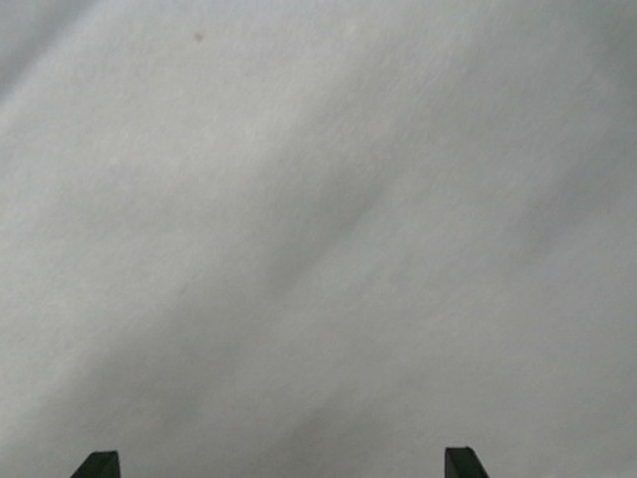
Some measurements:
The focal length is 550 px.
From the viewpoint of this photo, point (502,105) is 0.224 m away.
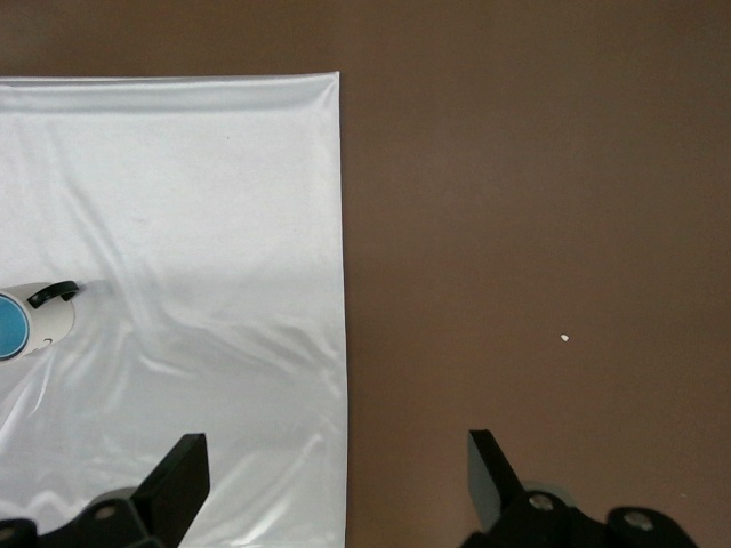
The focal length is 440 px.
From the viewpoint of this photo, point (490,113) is 0.566 m away.
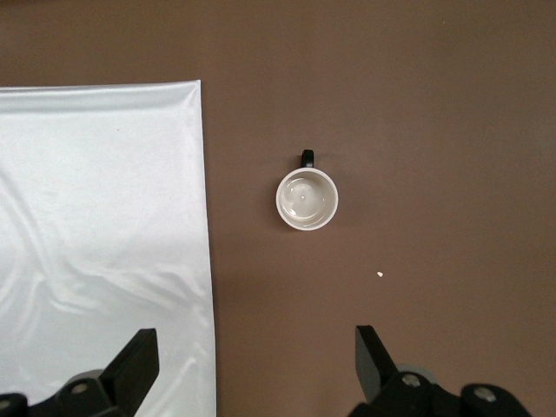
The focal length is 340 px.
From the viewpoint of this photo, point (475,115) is 0.588 m away.
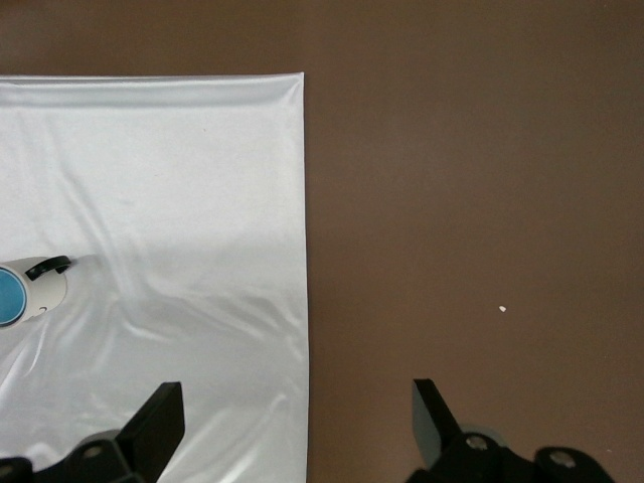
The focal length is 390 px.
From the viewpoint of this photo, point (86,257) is 0.601 m away.
